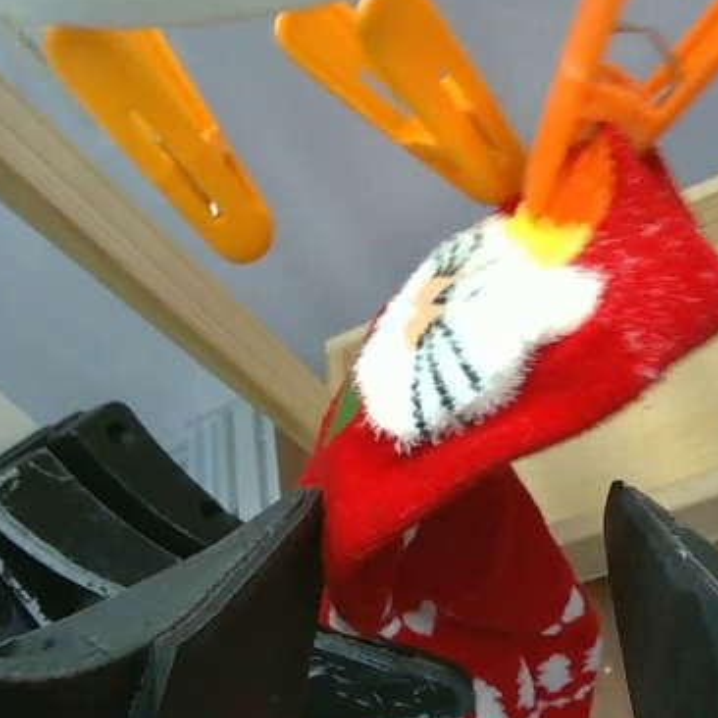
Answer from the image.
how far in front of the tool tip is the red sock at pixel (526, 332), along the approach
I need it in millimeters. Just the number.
8
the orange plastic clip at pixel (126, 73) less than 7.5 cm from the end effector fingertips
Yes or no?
No
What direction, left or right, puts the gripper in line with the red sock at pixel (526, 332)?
right
